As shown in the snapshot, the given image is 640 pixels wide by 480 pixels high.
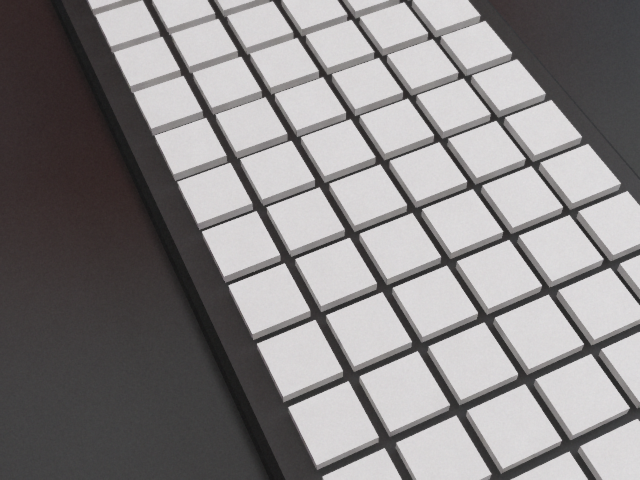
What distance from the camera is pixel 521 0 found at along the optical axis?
0.334 metres

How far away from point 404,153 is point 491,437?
0.297 feet

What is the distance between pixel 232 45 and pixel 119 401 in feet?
0.384

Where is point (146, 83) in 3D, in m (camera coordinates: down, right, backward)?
(-0.048, -0.053, -0.291)

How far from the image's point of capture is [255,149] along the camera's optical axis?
276 millimetres

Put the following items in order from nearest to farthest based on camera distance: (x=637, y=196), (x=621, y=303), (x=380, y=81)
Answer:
(x=621, y=303)
(x=637, y=196)
(x=380, y=81)

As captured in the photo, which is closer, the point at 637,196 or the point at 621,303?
the point at 621,303

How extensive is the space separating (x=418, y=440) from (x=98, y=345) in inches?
3.59

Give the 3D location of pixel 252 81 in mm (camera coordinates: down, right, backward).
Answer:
(-48, -20, -289)

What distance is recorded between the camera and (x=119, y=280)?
269 mm

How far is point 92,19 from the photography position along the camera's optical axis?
310 mm

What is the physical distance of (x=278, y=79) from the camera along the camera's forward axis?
290mm

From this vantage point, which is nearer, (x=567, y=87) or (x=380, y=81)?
(x=380, y=81)

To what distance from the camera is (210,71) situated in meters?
0.292

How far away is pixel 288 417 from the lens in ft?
0.751

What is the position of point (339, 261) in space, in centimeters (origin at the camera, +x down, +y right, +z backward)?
(0.6, 0.5, -25.1)

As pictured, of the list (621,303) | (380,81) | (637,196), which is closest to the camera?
(621,303)

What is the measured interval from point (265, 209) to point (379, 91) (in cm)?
5.3

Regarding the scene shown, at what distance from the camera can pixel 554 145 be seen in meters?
0.273

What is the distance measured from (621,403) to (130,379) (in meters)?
0.124

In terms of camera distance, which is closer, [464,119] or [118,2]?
[464,119]

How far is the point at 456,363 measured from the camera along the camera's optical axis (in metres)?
0.234
